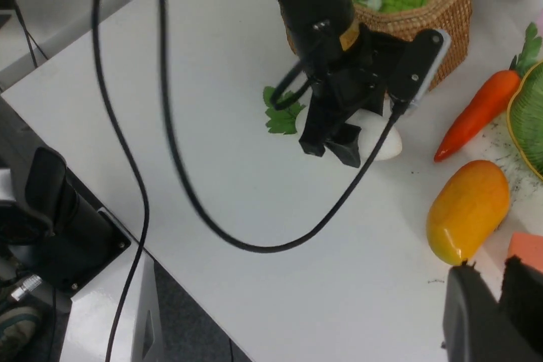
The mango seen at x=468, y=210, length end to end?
11.1 centimeters.
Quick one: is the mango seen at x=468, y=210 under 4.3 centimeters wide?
No.
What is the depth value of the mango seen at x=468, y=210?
44.7 centimeters.
